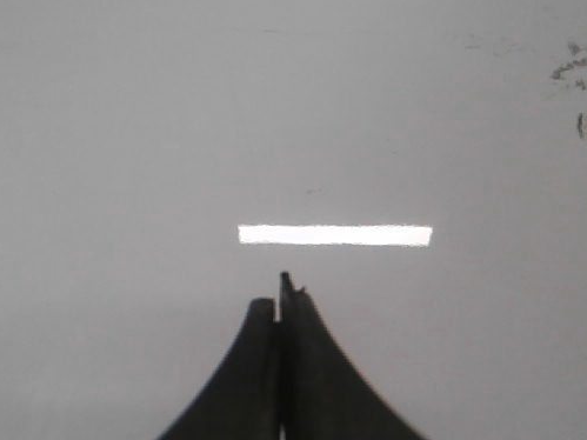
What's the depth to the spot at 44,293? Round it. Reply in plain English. Maybe 33 centimetres.
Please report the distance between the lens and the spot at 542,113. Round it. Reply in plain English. Approximately 34 centimetres.
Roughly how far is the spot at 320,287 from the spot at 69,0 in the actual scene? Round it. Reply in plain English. About 23 centimetres apart.
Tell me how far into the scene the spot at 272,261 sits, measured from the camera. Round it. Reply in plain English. Roughly 34 centimetres from the viewpoint.
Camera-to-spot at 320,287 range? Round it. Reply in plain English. Around 34 centimetres.
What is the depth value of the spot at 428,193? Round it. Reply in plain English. Roughly 34 centimetres.
